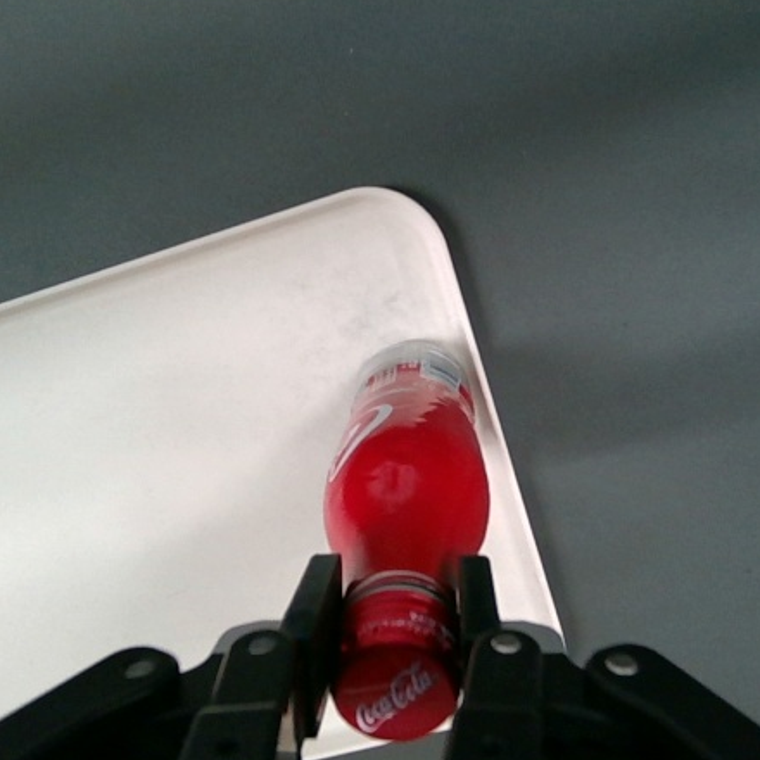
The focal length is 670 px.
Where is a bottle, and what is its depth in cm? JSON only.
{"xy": [405, 486], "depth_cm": 17.8}
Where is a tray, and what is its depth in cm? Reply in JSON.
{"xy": [97, 451], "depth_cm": 31.8}
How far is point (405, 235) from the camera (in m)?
0.290
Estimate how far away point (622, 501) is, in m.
0.315
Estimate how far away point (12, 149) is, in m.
0.288
